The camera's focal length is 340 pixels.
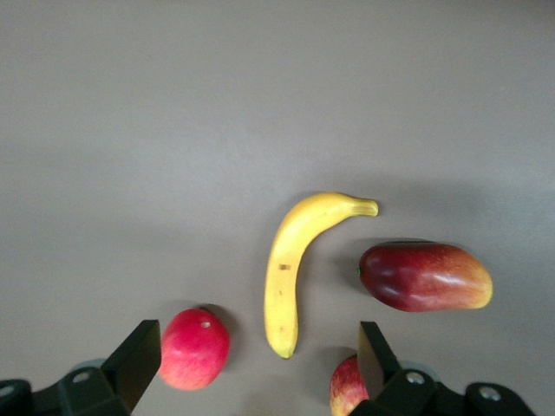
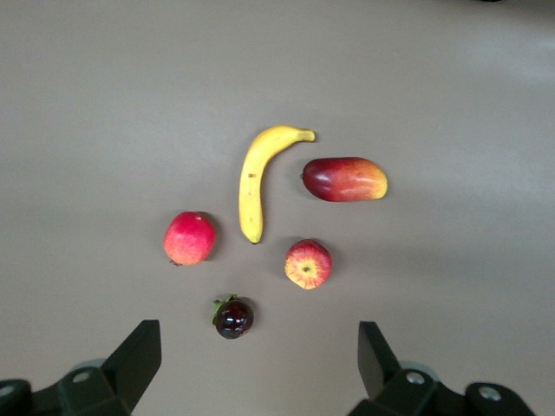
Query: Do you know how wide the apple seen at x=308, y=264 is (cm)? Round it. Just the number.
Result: 7
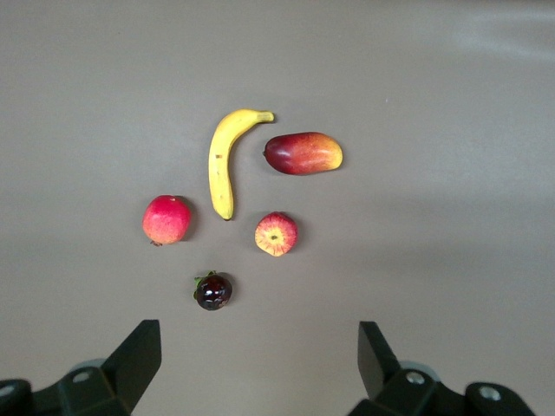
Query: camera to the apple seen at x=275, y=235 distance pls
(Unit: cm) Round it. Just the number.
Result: 52
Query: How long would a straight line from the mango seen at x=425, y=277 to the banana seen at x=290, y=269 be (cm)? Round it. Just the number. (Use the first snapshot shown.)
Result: 12
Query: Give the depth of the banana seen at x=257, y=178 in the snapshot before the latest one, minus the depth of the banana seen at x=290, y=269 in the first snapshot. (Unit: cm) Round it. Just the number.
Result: 16
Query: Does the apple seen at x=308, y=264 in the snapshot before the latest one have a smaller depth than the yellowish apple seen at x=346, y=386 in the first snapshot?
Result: No.
